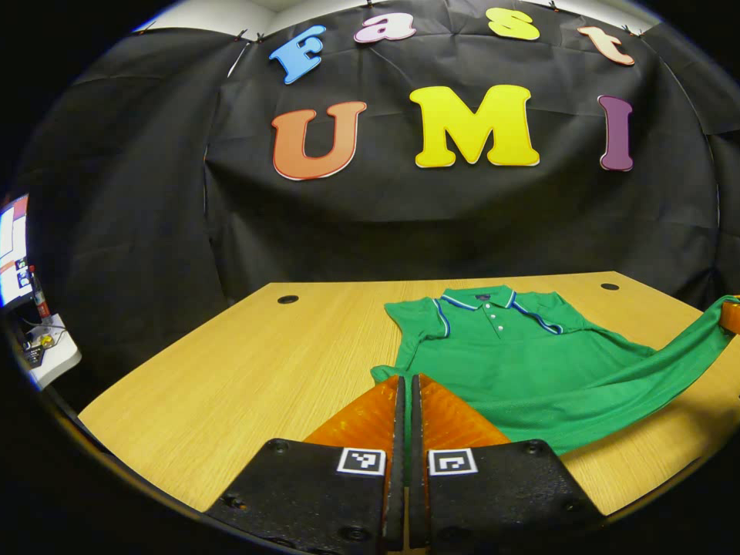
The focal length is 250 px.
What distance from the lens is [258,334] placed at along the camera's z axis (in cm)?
41.7

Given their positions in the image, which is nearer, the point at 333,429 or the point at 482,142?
the point at 333,429

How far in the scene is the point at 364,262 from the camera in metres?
0.72

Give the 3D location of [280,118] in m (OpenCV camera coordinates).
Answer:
(-0.324, -0.590, 0.620)

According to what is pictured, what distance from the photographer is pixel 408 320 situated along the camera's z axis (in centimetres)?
41.3

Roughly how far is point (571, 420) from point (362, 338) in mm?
319

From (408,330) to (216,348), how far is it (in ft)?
1.13

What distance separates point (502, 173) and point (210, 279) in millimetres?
978

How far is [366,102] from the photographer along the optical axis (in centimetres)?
57.3

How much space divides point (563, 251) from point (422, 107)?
2.029ft

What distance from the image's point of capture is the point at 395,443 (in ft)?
0.25

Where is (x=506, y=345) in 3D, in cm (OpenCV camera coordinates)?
(19.0, 11.1, 29.9)

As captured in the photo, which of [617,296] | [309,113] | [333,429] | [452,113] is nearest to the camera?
[333,429]

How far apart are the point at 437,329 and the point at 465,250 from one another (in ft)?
1.16

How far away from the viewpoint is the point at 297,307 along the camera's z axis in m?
0.53

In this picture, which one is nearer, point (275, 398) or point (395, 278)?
point (275, 398)

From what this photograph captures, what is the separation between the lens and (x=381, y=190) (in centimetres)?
64.0

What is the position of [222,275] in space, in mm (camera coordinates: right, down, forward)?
(-540, -10, 784)

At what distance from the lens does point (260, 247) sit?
2.486ft

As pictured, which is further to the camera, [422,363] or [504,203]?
[504,203]

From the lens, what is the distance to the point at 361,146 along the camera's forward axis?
615mm

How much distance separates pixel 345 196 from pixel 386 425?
66.3 centimetres

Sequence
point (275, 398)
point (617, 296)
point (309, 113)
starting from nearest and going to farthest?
1. point (275, 398)
2. point (617, 296)
3. point (309, 113)
